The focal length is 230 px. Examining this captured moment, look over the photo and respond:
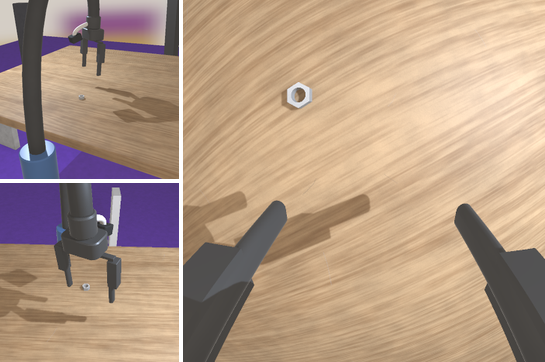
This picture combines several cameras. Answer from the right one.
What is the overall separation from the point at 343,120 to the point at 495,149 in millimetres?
149

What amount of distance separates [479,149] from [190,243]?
35.1cm

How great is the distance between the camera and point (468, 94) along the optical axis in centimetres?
18.4

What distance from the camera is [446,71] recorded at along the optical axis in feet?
0.585

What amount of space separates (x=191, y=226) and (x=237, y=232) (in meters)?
0.071

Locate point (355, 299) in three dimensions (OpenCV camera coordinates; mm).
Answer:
(-10, 140, 244)

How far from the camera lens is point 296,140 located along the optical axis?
0.637 ft

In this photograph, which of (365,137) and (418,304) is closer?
(365,137)

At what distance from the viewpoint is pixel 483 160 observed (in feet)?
0.658

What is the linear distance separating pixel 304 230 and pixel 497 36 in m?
0.275

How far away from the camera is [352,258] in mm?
227

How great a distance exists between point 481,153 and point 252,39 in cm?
24.4

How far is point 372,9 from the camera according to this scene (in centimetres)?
16.2

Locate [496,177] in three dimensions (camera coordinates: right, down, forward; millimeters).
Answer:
(135, -3, 205)

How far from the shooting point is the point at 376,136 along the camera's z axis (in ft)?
0.637

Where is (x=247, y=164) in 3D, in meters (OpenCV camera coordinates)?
(-0.112, -0.016, 0.199)

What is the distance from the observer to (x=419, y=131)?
0.634 feet

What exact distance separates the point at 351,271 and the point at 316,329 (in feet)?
0.389

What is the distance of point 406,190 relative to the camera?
0.681 ft
